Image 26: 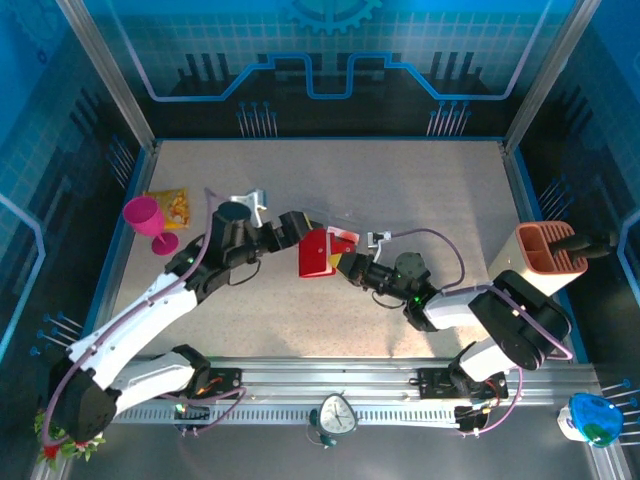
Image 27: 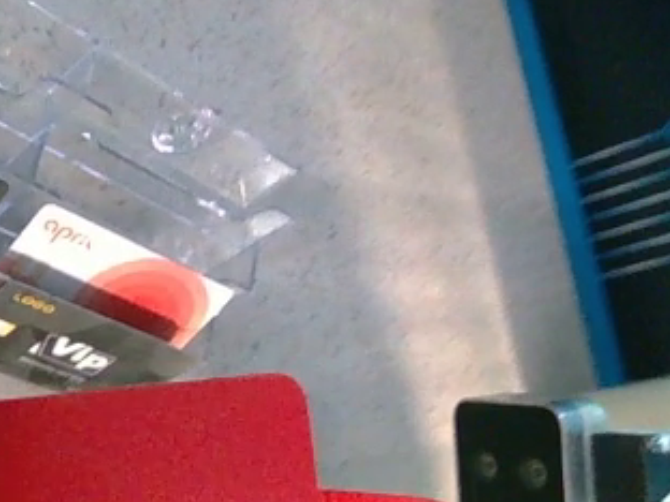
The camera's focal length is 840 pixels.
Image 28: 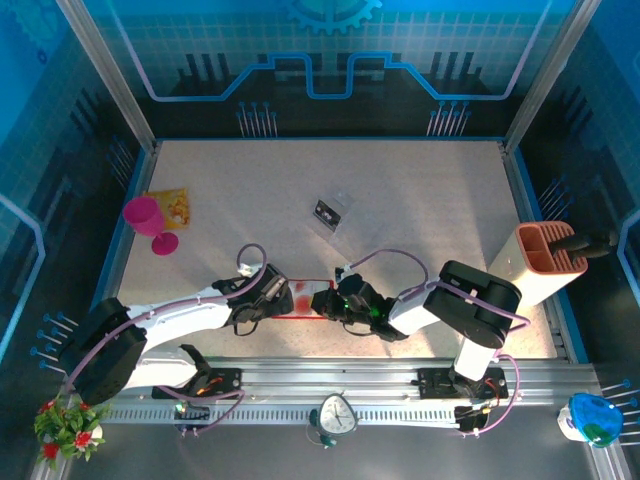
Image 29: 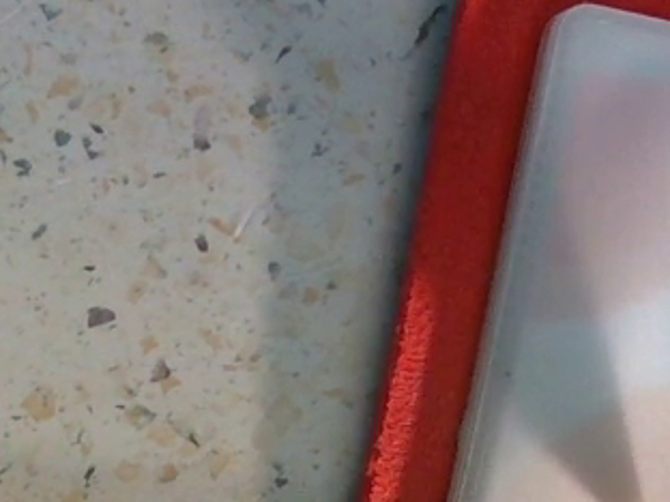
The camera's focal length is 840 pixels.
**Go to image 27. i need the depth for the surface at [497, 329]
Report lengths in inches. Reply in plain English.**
That's 24.3 in.

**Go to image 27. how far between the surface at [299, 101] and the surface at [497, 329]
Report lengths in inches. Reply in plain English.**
About 8.9 in apart.

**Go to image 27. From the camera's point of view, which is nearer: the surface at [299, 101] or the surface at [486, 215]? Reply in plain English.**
The surface at [299, 101].

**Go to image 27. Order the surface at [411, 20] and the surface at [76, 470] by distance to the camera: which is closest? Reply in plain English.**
Going with the surface at [76, 470].

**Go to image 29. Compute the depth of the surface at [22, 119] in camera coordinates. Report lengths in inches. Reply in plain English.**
Looks like 3.4 in.

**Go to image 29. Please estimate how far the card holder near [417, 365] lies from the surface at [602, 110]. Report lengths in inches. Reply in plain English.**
It's about 1.4 in.

